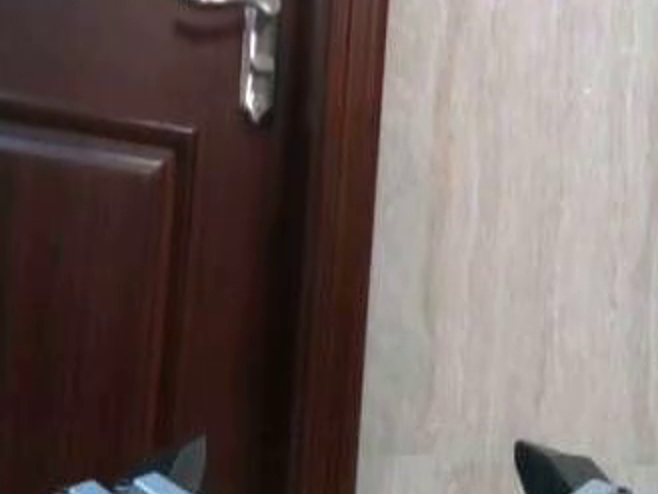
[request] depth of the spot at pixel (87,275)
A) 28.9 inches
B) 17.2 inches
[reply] A)
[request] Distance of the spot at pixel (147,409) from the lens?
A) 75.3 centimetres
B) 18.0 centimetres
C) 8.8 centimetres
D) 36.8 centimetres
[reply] A)
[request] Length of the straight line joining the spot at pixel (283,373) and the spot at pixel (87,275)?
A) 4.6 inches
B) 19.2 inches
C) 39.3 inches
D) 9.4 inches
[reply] D)
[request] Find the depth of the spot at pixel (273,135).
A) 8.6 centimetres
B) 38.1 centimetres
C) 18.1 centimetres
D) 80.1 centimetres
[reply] D)
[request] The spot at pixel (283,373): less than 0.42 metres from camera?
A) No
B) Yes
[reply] A)
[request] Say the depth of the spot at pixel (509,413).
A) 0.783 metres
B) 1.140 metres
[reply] A)
